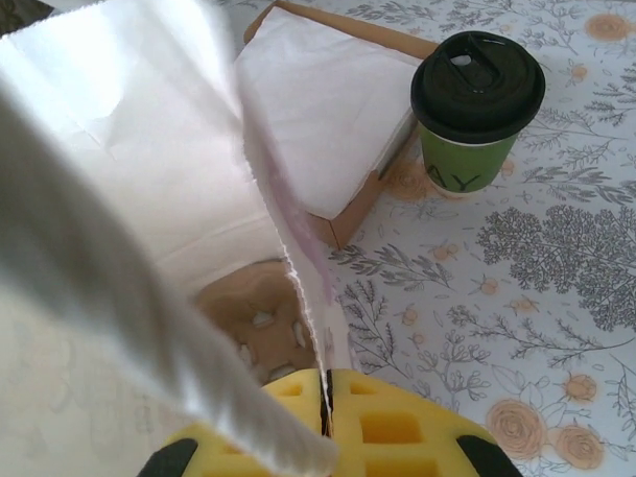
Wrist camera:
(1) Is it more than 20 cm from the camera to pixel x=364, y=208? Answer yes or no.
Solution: Yes
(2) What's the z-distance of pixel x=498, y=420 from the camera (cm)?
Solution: 29.3
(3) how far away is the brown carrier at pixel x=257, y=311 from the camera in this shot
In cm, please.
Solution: 30.7
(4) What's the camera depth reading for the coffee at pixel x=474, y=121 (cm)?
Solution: 26.4
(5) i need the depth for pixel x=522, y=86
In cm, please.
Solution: 26.2
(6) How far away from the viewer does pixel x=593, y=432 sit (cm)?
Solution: 27.9
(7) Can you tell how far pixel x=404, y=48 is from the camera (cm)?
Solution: 39.8
